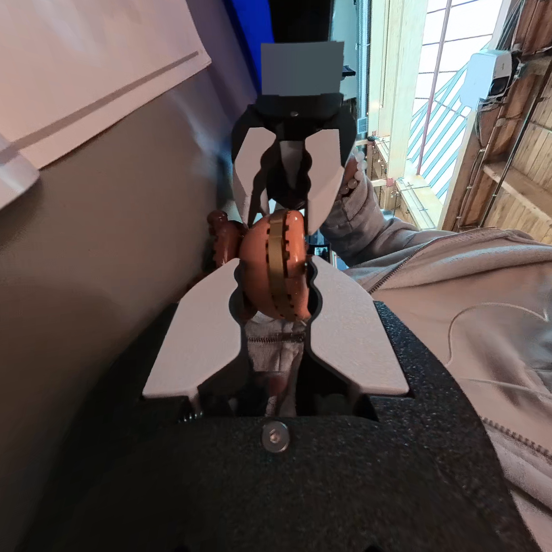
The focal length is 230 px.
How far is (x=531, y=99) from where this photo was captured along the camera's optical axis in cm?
289.4

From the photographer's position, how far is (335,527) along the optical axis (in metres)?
0.038

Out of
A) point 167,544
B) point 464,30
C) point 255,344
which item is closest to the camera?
point 167,544

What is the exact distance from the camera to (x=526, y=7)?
255.0 centimetres

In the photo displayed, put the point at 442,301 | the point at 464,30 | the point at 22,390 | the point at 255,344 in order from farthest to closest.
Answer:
the point at 464,30 → the point at 442,301 → the point at 255,344 → the point at 22,390

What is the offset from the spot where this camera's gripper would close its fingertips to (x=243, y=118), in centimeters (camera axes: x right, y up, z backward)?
(-2.8, 12.4, -5.1)

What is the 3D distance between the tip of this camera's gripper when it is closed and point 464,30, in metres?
6.140

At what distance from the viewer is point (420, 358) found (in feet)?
0.230

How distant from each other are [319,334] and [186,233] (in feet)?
0.373

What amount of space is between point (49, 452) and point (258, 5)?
397 mm

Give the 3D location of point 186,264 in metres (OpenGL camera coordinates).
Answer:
(-0.058, 0.007, -0.148)

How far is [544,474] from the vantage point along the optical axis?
157 mm

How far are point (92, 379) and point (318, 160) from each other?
17.8cm

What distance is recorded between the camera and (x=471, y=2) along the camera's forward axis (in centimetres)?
352.0

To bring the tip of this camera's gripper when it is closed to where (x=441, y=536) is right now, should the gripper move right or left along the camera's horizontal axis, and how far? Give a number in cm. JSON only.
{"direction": "right", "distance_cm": 2.6}

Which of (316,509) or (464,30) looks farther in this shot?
(464,30)

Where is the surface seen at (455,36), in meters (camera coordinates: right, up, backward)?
(3.030, 4.046, -3.915)

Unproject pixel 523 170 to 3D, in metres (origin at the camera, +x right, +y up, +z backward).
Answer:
(3.379, 1.440, -3.156)

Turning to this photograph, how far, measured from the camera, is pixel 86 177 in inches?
3.62

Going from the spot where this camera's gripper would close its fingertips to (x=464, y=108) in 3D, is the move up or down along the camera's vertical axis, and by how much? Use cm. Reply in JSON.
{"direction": "up", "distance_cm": 302.6}

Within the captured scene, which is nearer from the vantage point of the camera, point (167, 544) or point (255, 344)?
point (167, 544)

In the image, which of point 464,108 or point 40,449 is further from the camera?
point 464,108

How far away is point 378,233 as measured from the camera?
1.256ft

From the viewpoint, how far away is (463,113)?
414.5cm

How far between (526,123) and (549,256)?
4048 mm

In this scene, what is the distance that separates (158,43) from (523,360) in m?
0.377
